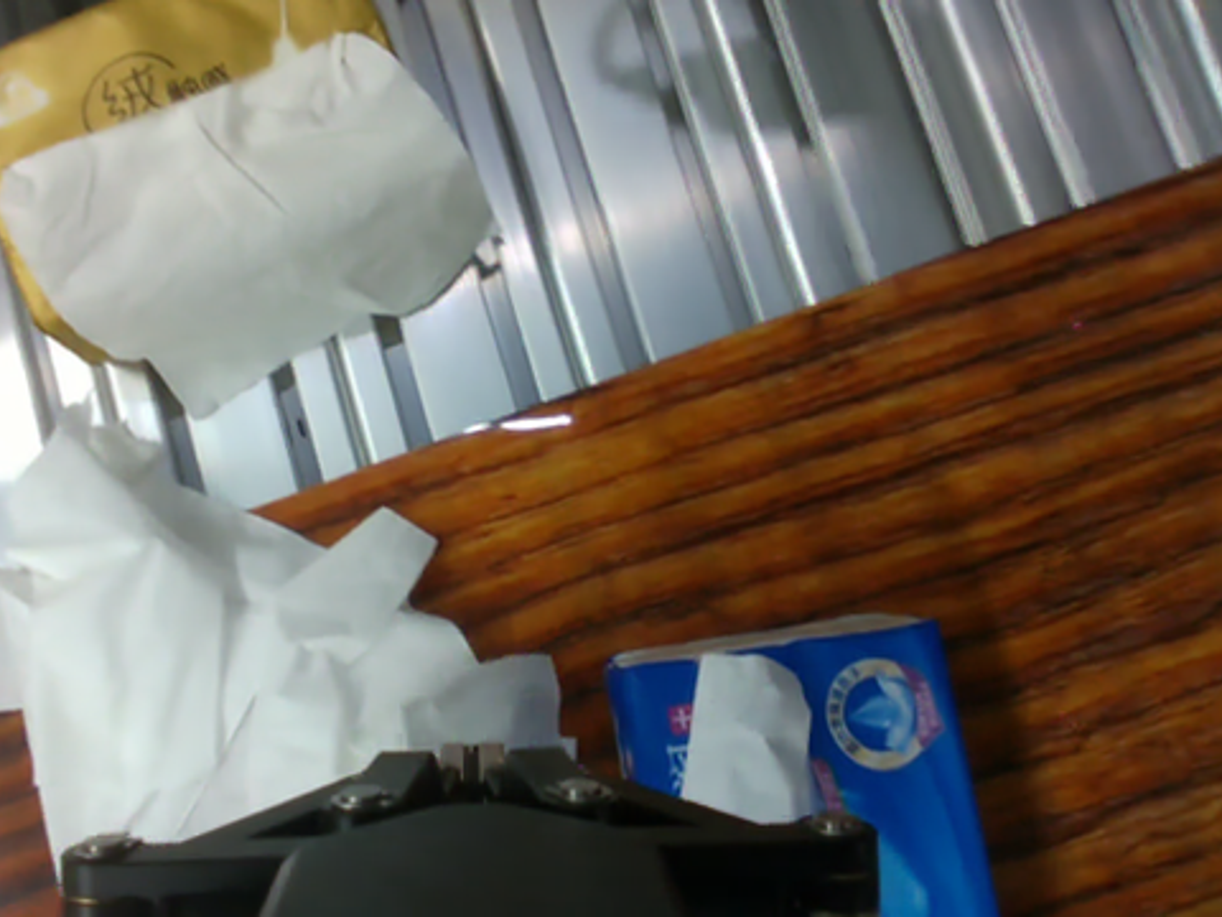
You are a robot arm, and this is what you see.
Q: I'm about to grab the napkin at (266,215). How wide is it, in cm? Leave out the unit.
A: 9
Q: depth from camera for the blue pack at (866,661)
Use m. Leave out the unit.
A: 0.33
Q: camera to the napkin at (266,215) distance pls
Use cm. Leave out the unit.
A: 34
